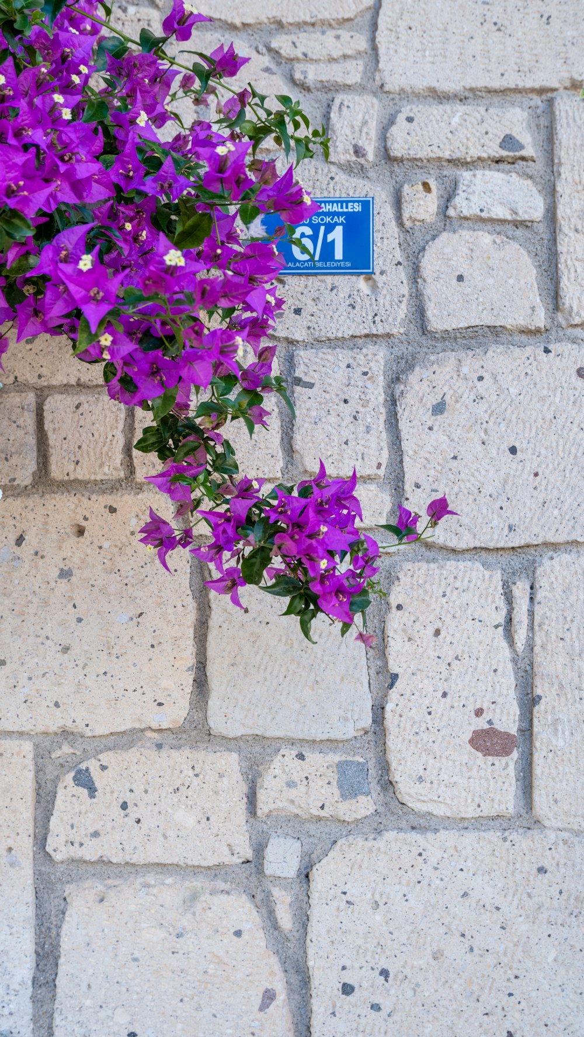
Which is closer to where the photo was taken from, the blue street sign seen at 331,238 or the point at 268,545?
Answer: The point at 268,545.
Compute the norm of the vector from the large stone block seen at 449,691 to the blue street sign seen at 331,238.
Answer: ~3 feet.
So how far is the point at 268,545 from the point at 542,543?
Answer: ~2 feet.
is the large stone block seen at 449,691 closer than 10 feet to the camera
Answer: Yes.
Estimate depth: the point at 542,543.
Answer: ~6 feet.
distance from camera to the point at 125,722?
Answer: ~6 feet.
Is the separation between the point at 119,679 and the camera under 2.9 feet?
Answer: No.
